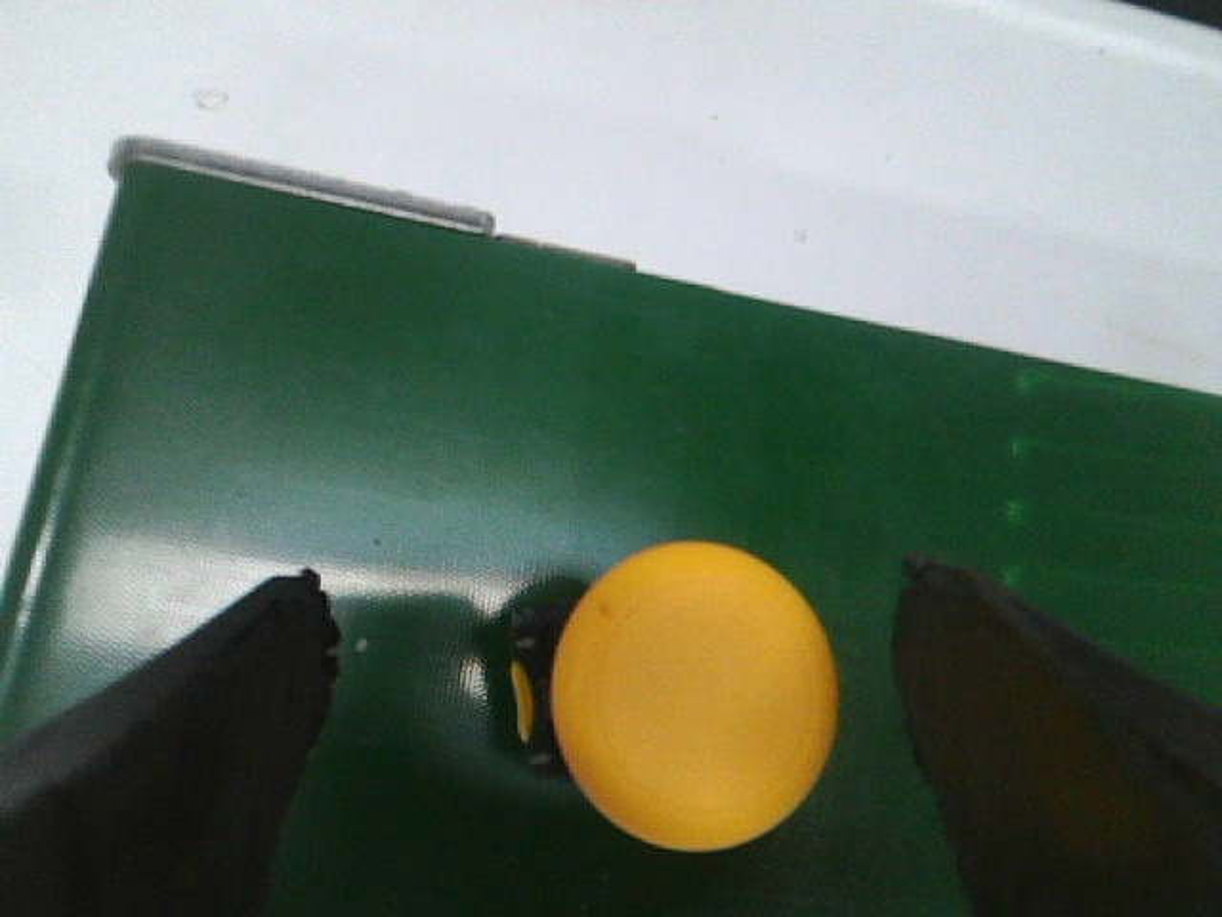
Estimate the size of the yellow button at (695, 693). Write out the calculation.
Actual size ~ 3.9 cm
Edge pixels: (695, 543), (695, 849)
Size in the image = 849 - 543 = 306 px
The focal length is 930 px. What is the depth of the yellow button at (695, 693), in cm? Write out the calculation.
Depth = focal length * actual size / size in the image = 930 * 3.9 / 306 = 11.9 cm
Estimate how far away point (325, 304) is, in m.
0.197
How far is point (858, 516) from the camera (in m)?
0.211
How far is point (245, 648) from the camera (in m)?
0.093
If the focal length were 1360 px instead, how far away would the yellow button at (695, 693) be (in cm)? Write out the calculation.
Depth = focal length * actual size / size in the image = 1360 * 3.9 / 306 = 17.3 cm
